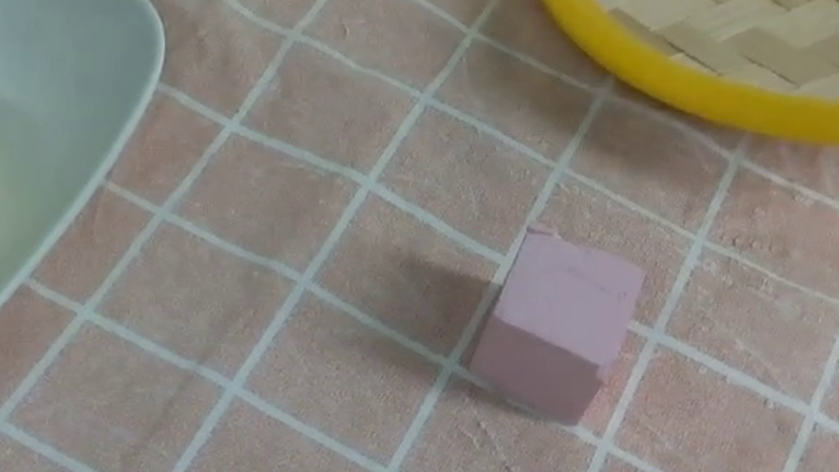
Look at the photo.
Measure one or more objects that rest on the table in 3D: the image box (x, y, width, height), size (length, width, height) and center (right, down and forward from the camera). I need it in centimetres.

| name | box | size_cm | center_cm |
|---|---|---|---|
| pink cube | [469, 227, 175, 198] | [3.8, 3.4, 3.5] | [3.7, 2.7, 36.4] |

